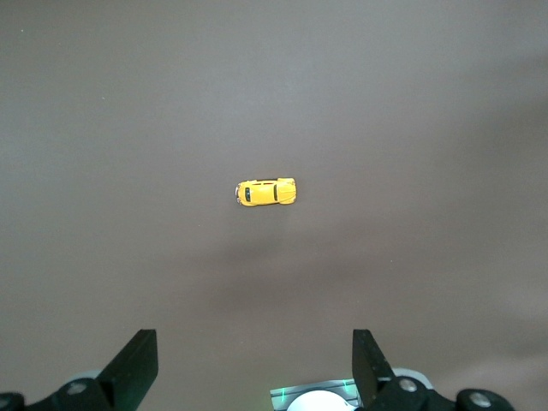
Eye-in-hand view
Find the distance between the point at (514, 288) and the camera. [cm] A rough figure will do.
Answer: 66
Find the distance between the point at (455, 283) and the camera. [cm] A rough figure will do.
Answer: 66
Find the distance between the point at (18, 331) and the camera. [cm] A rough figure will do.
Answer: 67
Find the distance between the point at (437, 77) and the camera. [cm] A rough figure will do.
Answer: 59
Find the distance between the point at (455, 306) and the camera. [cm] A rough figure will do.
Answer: 67
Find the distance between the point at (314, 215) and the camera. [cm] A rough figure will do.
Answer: 63
